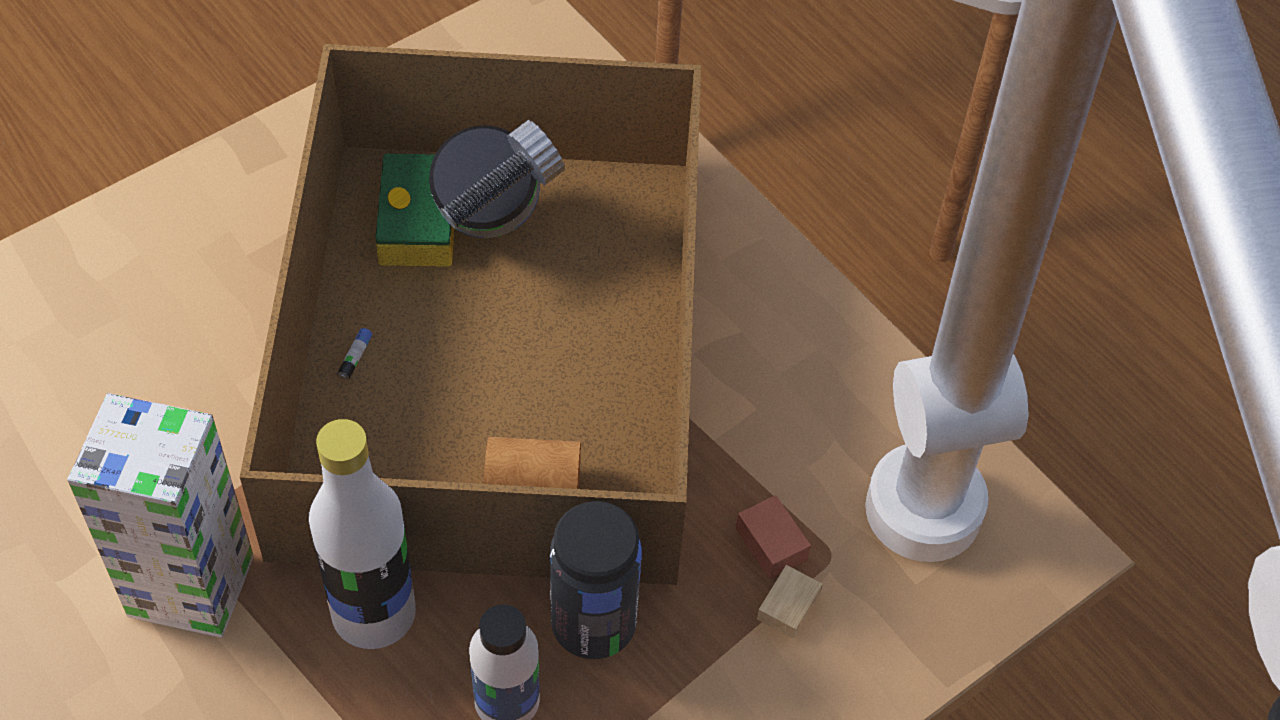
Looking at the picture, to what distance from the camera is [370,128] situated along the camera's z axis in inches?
60.07

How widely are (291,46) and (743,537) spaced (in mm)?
1369

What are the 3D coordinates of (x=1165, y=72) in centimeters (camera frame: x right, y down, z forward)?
(23.1, -12.7, 80.6)

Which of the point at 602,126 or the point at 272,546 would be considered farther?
the point at 602,126

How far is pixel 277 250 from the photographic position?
1.486m

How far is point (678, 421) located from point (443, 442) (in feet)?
0.611

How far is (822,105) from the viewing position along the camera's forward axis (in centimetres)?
244.7

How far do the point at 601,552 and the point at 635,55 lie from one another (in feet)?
4.590

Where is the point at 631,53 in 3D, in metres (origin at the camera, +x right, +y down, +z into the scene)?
(-0.012, -0.417, 2.488)

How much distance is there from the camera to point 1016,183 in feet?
3.389

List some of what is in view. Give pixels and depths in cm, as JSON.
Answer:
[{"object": "bottle", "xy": [504, 666], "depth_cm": 118.7}, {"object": "jar", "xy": [595, 580], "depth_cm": 119.3}]

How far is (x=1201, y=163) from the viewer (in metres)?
0.787

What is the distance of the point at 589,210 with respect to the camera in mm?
1517

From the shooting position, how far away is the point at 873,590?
1.331 m

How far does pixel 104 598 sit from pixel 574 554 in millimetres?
360

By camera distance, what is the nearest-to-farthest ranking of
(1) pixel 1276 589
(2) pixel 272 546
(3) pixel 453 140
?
(1) pixel 1276 589
(2) pixel 272 546
(3) pixel 453 140

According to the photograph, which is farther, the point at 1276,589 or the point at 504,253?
the point at 504,253

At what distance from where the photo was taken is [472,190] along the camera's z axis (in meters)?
1.394
